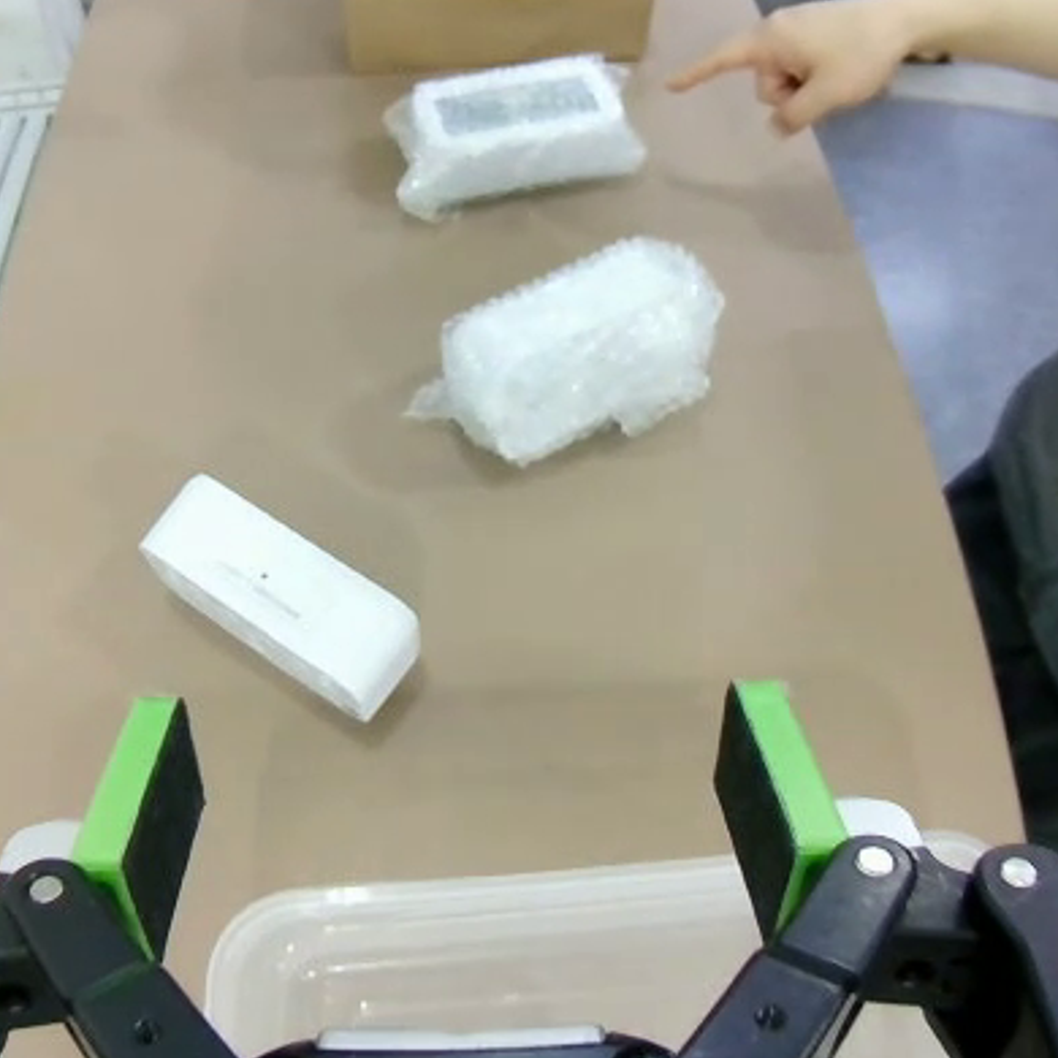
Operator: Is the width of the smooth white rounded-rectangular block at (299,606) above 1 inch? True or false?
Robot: true
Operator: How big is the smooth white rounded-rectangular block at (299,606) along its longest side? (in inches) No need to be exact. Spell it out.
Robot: five inches
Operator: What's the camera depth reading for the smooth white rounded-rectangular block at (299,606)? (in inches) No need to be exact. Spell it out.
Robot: seventeen inches
